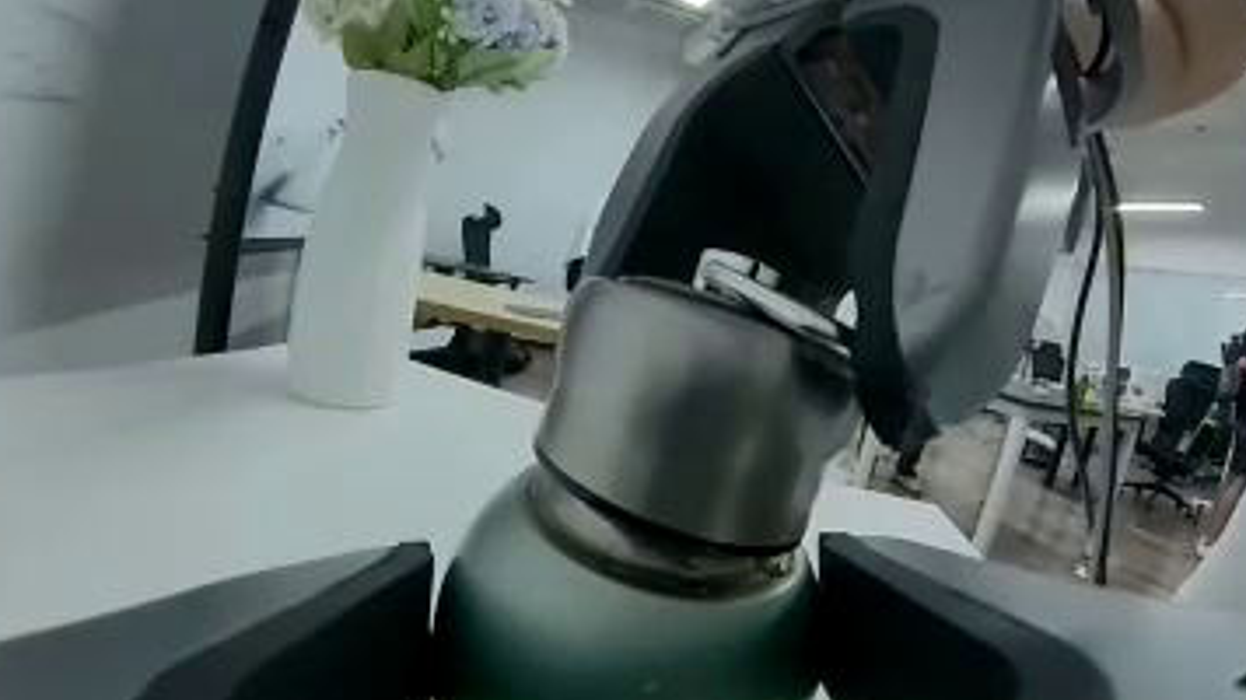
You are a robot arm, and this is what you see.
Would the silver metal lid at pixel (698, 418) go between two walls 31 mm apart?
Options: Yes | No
No
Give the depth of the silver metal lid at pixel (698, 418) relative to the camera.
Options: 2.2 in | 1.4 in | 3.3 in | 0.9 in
3.3 in
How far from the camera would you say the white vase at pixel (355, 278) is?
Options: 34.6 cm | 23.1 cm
34.6 cm
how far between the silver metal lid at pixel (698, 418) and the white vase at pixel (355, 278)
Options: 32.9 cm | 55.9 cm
32.9 cm
